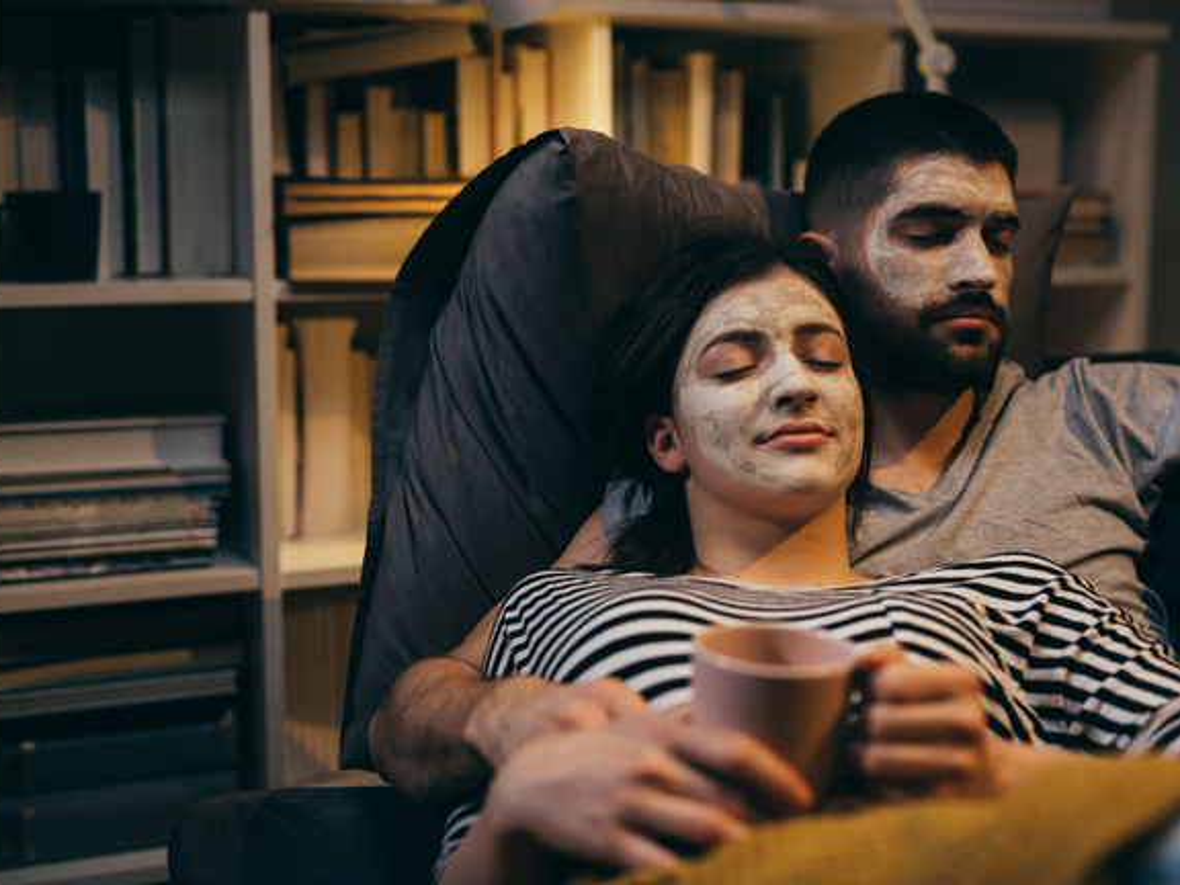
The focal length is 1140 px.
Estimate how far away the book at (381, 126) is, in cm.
179.6
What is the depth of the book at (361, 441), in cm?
189.6
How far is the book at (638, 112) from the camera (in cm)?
189.4
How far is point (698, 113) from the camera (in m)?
1.898
